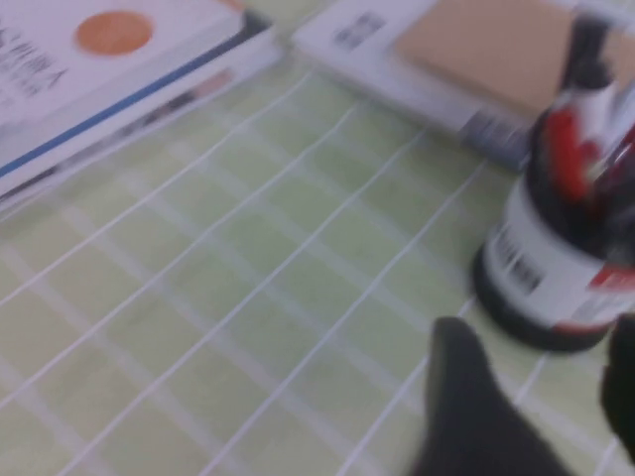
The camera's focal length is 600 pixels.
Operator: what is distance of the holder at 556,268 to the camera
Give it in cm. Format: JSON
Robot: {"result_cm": 27.7}
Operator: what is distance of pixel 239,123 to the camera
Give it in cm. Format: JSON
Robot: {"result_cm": 41.2}
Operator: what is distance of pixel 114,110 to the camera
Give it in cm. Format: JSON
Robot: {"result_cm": 37.8}
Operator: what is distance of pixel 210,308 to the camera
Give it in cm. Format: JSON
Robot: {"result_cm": 32.8}
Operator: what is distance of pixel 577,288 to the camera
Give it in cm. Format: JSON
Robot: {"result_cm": 27.6}
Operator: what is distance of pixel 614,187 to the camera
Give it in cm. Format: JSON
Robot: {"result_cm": 25.1}
